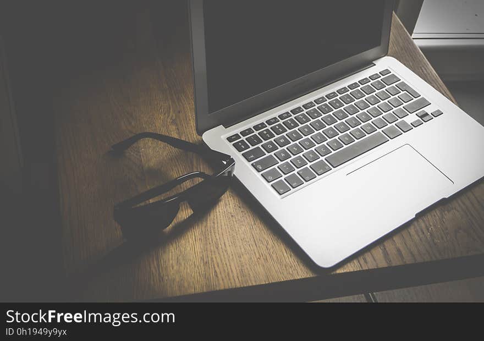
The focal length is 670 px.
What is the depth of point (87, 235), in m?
0.797
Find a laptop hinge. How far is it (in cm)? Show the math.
Pixel: (301, 94)
Endpoints: (223, 126), (374, 64)
Size in pixels = sqrt((374 - 223)^2 + (126 - 64)^2) = 163 px
Physical size ≈ 23.4 cm
Depth = focal length * physical size / size in pixels = 670 * 23.4 / 163 = 96.2 cm
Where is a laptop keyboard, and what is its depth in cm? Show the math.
Pixel: (330, 130)
Endpoints: (248, 161), (419, 95)
Size in pixels = sqrt((419 - 248)^2 + (161 - 95)^2) = 183 px
Physical size ≈ 24.2 cm
Depth = focal length * physical size / size in pixels = 670 * 24.2 / 183 = 88.6 cm
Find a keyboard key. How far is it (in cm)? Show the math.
Pixel: (356, 149)
Endpoints: (328, 162), (384, 136)
Size in pixels = sqrt((384 - 328)^2 + (162 - 136)^2) = 62 px
Physical size ≈ 7.9 cm
Depth = focal length * physical size / size in pixels = 670 * 7.9 / 62 = 85.4 cm
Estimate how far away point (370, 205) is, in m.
0.804
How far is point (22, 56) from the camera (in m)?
0.997
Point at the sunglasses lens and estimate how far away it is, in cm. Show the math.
Pixel: (146, 219)
Endpoints: (120, 226), (179, 209)
Size in pixels = sqrt((179 - 120)^2 + (226 - 209)^2) = 61 px
Physical size ≈ 6.9 cm
Depth = focal length * physical size / size in pixels = 670 * 6.9 / 61 = 75.8 cm
